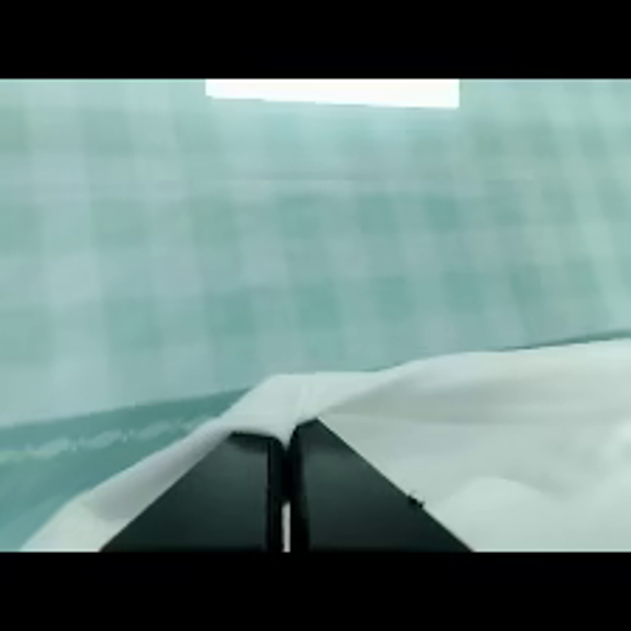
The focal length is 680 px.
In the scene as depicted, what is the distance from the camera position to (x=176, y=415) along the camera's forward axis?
50.0 centimetres

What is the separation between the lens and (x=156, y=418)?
19.46 inches

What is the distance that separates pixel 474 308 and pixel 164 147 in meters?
0.315

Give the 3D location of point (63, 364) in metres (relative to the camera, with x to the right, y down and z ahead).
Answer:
(-0.164, 0.027, 0.482)

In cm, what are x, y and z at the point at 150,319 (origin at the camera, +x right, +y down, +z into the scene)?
(-10.9, -0.5, 51.6)

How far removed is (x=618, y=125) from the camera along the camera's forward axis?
784 millimetres

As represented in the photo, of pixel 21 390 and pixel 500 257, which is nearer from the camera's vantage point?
pixel 21 390

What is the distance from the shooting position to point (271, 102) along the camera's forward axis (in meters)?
0.616

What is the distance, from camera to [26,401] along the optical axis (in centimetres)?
46.5

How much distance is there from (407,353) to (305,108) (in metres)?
0.246

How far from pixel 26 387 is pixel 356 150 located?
36.1 centimetres

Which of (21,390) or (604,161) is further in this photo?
(604,161)

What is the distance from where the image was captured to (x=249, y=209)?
1.890 feet

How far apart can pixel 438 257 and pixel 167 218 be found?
25.4 centimetres

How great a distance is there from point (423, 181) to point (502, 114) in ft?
0.476

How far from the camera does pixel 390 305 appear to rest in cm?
60.0

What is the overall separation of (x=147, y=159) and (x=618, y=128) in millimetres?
552

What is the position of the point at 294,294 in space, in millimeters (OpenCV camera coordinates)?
(0, -27, 568)

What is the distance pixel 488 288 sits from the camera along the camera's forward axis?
2.122 feet

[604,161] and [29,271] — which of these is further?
[604,161]

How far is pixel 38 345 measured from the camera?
0.480 m
